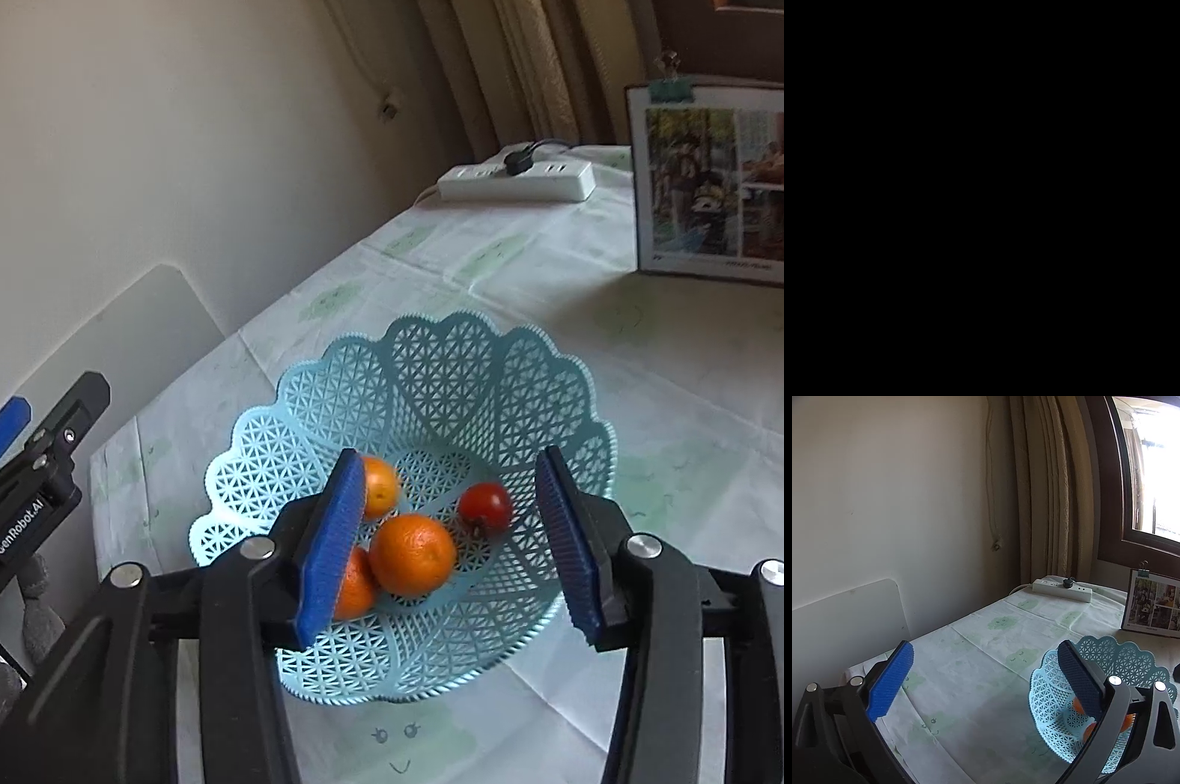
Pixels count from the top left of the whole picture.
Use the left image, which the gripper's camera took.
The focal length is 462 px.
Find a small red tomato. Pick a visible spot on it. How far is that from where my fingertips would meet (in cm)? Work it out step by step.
Where the fingertips would meet: at (453, 468), depth ≈ 12.9 cm
Small red tomato: at (485, 507), depth ≈ 20.6 cm
Ahead = object depth - fingertip depth = 20.6 - 12.9 = 7.7 cm
Right of the fingertips ≈ 1.5 cm
Down from the fingertips ≈ 4.2 cm
Straight-line distance = sqrt(ahead^2 + right^2 + down^2) = sqrt(7.7^2 + 1.5^2 + 4.2^2) = 8.9 cm
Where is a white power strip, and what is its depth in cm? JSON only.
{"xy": [519, 181], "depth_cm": 48.2}
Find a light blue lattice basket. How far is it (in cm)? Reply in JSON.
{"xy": [440, 365], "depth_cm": 28.1}
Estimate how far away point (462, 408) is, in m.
0.273
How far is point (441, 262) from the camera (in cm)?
43.8
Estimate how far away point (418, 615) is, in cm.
19.3
